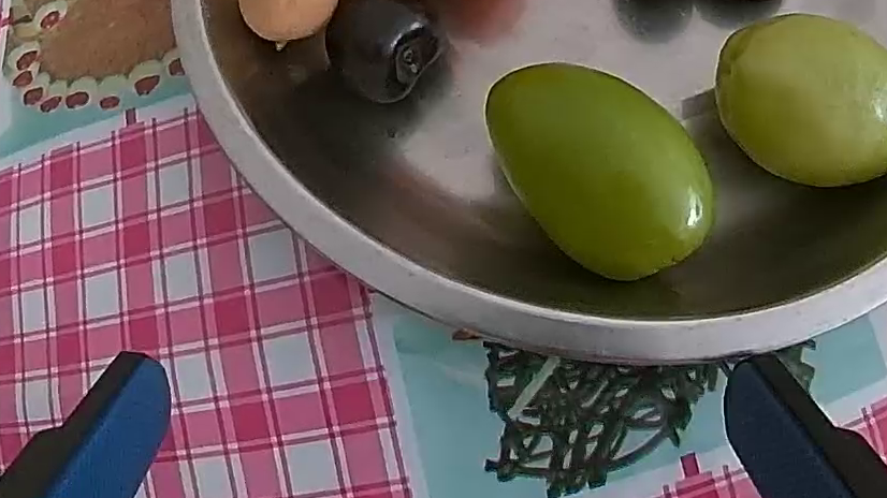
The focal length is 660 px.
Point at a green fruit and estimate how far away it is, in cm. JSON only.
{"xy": [597, 161], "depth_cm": 12.3}
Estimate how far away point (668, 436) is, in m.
0.13
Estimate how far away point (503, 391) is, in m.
0.14
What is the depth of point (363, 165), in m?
0.15
